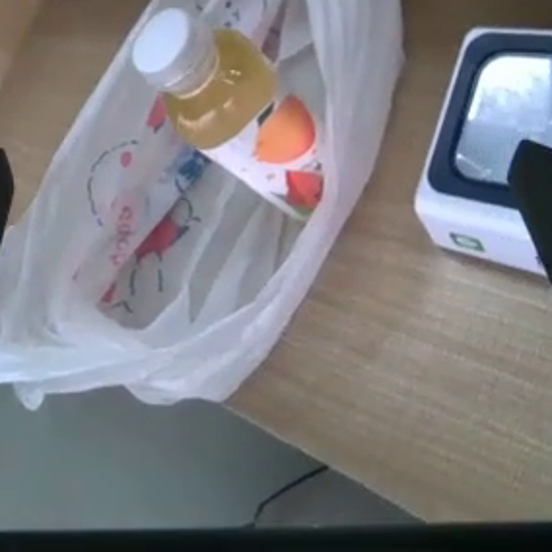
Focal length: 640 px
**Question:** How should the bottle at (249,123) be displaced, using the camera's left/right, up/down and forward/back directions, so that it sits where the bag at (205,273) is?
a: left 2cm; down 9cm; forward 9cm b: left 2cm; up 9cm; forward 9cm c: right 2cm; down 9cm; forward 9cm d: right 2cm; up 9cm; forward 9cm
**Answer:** a

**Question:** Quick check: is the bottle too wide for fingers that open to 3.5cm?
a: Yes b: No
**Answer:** a

